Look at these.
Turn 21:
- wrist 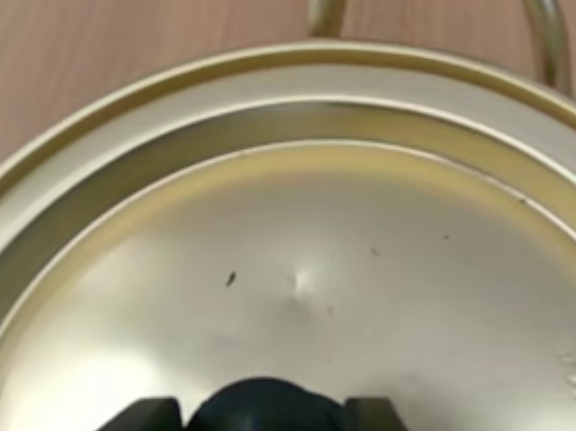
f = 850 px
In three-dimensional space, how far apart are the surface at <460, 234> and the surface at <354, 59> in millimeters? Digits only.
40
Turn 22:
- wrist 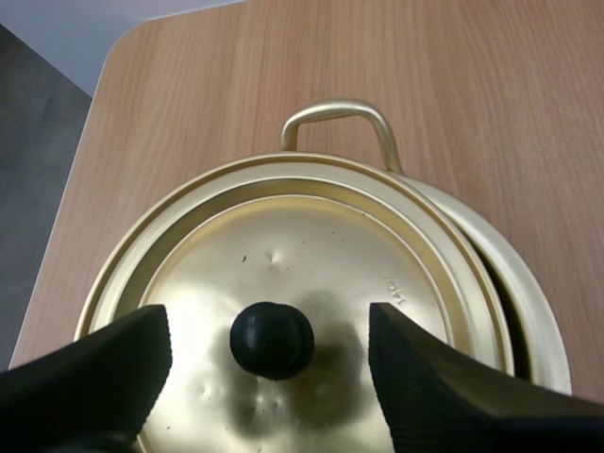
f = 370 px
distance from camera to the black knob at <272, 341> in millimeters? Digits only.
108
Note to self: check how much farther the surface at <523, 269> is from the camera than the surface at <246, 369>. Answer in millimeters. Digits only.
24
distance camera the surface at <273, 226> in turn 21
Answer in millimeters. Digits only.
159
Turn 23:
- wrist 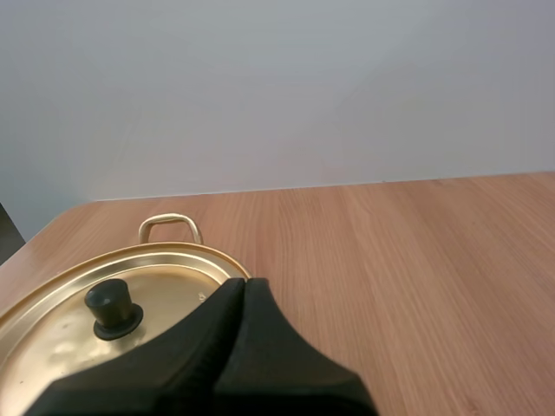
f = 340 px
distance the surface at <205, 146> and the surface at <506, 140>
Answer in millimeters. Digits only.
423
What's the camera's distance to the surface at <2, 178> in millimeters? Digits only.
507
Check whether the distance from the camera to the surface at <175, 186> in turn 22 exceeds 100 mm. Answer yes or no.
yes
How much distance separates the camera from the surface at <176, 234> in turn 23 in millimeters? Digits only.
426
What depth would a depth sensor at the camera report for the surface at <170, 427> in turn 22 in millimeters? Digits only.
134
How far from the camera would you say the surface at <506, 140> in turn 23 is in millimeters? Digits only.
469
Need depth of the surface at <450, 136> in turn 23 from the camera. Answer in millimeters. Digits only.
467
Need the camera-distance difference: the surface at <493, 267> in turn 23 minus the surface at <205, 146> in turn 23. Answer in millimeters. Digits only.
-148
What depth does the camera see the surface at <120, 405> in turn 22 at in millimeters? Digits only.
87
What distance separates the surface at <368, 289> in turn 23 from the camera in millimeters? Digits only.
319
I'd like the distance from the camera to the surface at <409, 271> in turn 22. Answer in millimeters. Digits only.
143
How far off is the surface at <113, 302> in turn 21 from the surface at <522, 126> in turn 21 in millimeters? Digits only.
83
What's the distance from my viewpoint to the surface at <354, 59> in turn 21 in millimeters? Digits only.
161
